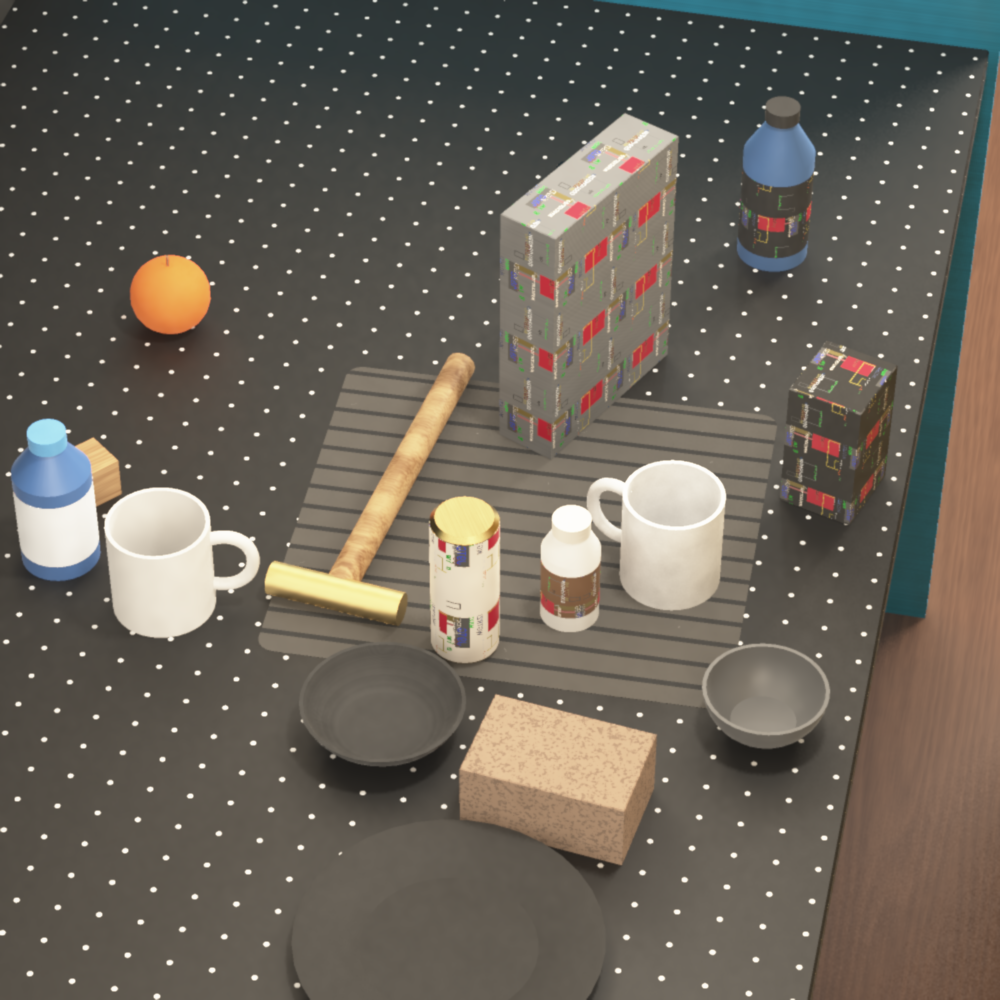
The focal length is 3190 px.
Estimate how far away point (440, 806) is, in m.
2.360
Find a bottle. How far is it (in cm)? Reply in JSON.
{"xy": [776, 190], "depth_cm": 277.1}
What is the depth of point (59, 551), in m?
2.515
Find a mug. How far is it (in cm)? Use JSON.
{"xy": [167, 562], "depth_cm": 243.7}
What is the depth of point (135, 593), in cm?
246.2
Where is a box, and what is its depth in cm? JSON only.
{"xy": [837, 432], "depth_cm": 253.1}
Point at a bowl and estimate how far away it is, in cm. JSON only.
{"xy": [765, 694], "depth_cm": 243.9}
